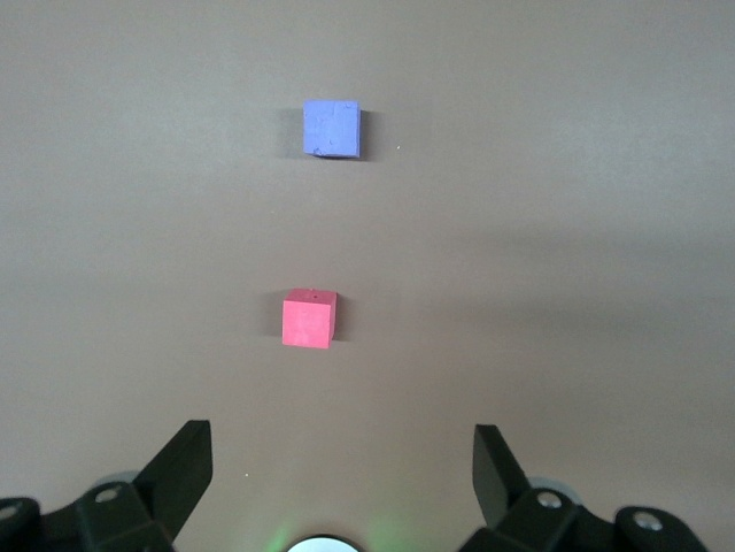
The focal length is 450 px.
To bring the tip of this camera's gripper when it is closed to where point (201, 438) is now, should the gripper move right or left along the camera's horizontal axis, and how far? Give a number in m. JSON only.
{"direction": "left", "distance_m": 0.044}

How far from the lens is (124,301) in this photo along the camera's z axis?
62.6 centimetres

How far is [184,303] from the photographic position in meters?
0.62

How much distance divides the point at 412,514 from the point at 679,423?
1.349 feet

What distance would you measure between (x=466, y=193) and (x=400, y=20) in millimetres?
223

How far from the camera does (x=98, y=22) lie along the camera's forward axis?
1.783ft

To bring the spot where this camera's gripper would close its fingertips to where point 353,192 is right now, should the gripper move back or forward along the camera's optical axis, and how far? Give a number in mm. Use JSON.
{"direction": "forward", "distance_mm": 414}

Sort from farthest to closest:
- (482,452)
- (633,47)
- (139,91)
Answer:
1. (139,91)
2. (633,47)
3. (482,452)

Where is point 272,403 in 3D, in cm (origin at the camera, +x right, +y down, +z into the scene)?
(-14.4, 17.9, 65.3)

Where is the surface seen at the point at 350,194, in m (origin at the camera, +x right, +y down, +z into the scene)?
(-0.026, -0.112, 0.579)

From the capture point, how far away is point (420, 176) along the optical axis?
0.57m

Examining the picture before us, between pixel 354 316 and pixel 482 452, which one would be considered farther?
pixel 354 316

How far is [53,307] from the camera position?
2.076 feet

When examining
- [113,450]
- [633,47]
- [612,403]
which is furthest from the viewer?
[113,450]

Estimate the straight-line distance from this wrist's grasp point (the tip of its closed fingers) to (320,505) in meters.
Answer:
0.60

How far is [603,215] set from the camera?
57.0 cm

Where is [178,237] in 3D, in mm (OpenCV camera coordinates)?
(-261, -59, 602)

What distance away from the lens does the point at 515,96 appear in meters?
0.54

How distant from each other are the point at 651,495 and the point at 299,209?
2.174 ft

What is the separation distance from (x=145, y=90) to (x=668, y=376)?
0.80 metres

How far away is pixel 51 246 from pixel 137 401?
0.25 metres

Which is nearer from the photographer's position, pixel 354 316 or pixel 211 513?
pixel 354 316

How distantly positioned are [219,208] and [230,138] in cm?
9.1

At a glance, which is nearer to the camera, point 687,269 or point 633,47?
point 633,47

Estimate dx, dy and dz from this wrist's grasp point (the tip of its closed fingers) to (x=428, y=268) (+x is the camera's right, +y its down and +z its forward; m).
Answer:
(0.087, -0.079, 0.432)

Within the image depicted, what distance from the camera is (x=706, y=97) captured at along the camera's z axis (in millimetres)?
533

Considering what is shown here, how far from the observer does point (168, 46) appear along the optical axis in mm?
547
